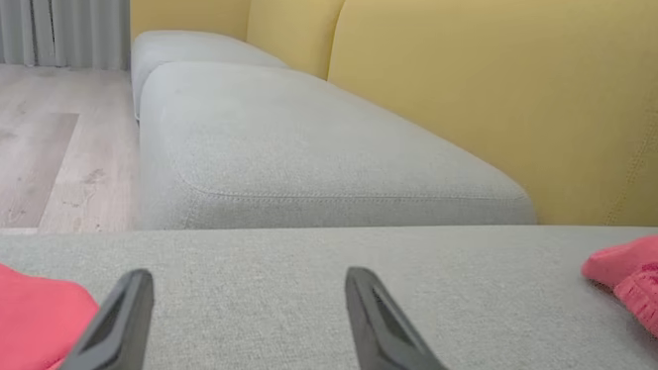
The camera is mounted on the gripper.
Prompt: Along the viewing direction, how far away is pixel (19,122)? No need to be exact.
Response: 1.83 metres

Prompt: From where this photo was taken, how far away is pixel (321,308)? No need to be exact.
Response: 0.30 metres

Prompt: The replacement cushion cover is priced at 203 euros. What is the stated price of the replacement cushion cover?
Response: The replacement cushion cover is priced at 203 euros.

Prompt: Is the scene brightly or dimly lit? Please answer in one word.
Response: Brightly.

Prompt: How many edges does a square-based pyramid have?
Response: Eight edges.

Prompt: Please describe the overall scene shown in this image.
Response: The image shows a sofa with light grey seats and yellow backrests, viewed from just above a grey fabric surface. Two dark gripper fingers extend into the lower part of the frame, with pinkish-red fabric items on either side. A pale wood-look floor and a grey curtain are visible at the upper left.

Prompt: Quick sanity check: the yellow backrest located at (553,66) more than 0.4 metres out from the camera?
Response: yep

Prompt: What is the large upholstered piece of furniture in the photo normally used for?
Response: It is normally used for sitting or lounging.

